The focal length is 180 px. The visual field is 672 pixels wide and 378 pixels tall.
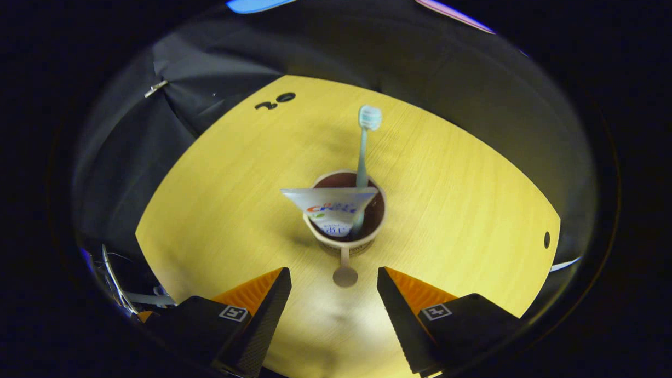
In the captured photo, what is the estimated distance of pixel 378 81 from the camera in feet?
1.144

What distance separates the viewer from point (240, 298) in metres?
0.079

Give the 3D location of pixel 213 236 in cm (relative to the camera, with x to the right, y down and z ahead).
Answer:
(-22.3, 9.7, 25.4)

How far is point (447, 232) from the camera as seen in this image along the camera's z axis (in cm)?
23.9

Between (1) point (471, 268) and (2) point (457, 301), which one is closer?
(2) point (457, 301)

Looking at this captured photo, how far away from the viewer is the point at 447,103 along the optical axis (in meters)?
0.286

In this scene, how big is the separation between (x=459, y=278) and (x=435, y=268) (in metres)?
0.060

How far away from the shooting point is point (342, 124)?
35.1 centimetres

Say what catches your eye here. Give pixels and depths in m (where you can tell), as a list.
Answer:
- pale green toothbrush [362,150]
- yellow table [452,178]: 0.281 m
- beige cup [344,246]
- white toothpaste tube [331,206]

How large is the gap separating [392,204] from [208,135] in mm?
493

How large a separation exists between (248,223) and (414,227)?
27.0 cm

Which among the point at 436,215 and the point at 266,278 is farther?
the point at 436,215

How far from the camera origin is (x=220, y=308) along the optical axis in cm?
5.8

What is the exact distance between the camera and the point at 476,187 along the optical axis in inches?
10.58

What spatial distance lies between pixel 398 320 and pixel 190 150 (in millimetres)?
569

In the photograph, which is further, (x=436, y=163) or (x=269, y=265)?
(x=436, y=163)

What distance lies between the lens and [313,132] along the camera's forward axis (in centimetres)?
34.4

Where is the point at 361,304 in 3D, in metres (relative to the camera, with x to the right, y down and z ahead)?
(0.038, 0.190, 0.202)
